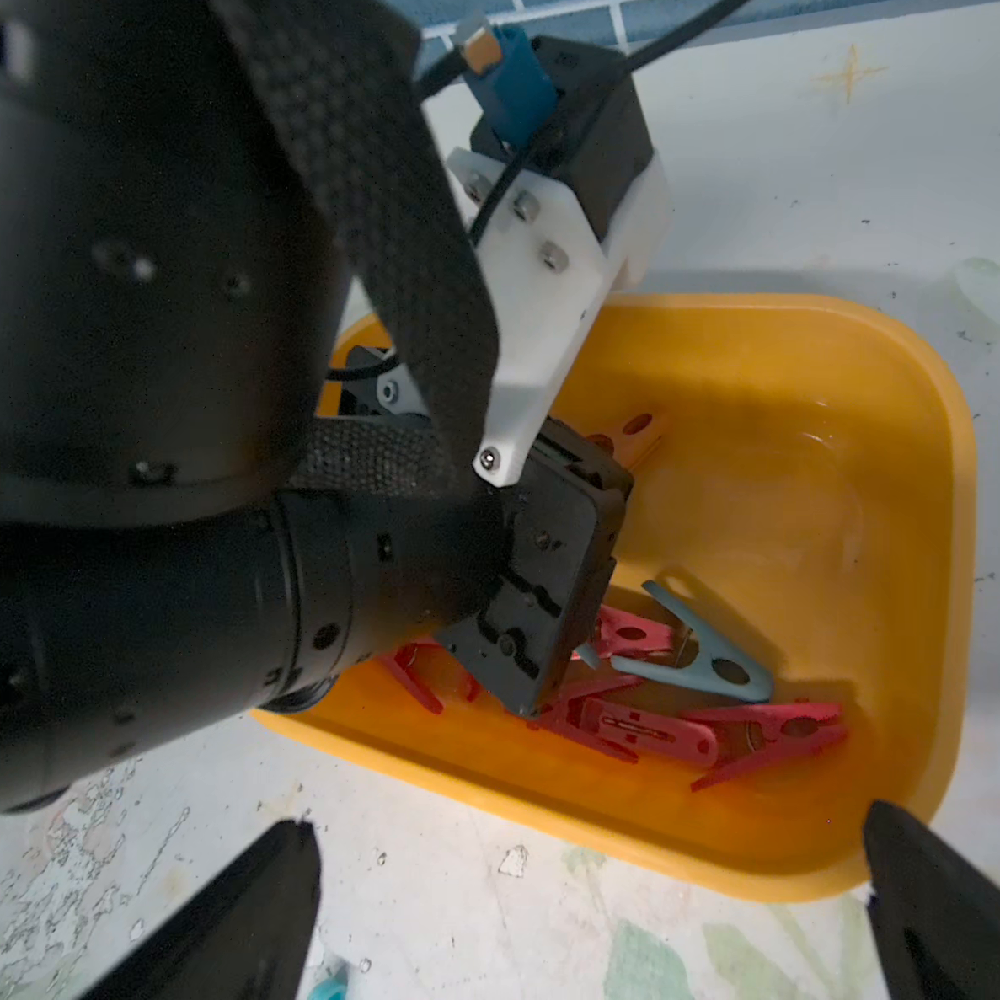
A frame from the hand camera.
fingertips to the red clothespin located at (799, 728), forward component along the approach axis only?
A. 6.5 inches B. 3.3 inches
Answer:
B
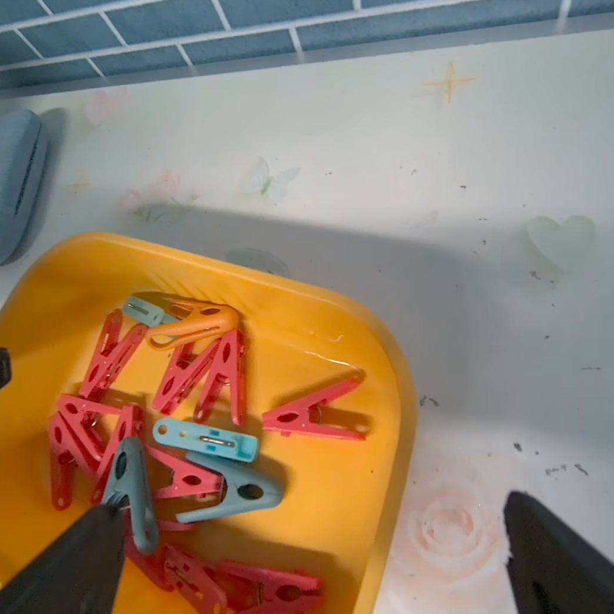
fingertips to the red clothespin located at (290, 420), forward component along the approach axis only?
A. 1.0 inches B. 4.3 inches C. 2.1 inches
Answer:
B
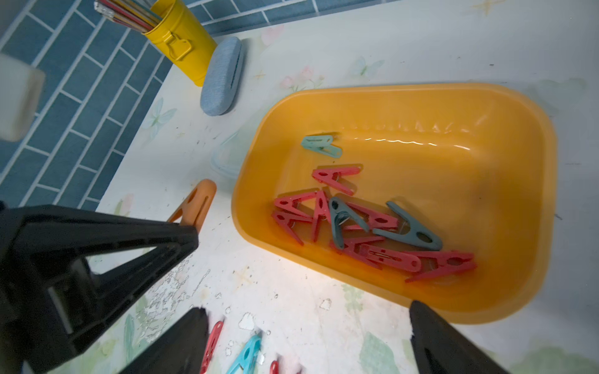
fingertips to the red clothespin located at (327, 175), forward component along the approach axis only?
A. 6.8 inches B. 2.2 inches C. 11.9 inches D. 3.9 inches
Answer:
A
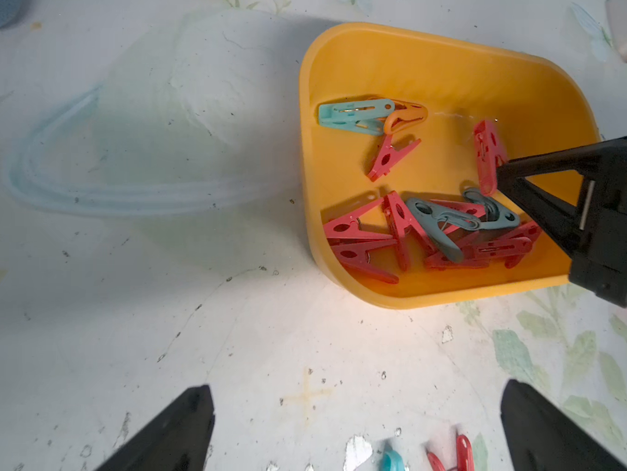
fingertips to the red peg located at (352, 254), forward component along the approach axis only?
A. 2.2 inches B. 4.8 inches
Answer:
B
